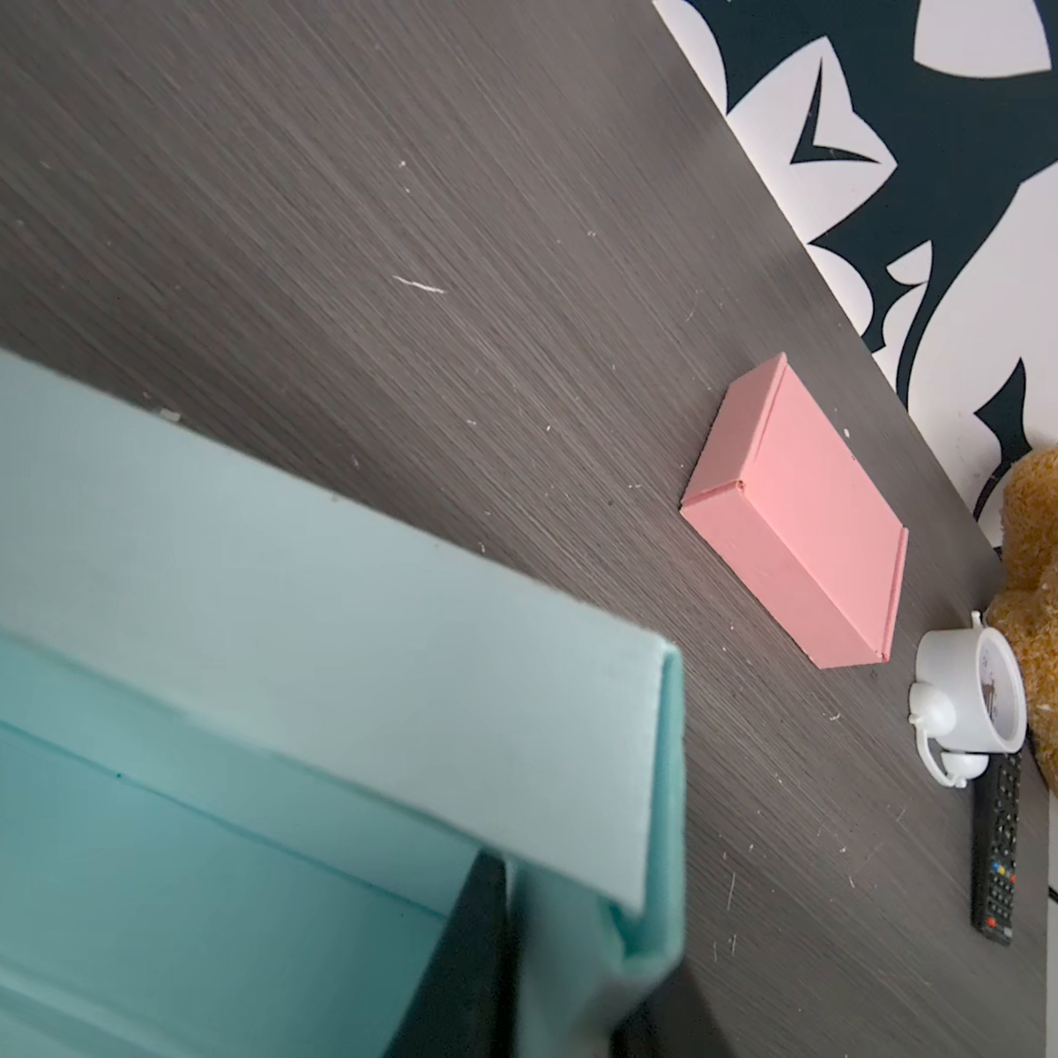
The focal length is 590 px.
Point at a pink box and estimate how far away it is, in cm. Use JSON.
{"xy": [786, 504], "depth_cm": 31.2}
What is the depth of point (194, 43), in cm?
22.6
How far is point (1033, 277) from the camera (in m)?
0.482
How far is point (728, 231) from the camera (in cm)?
41.9
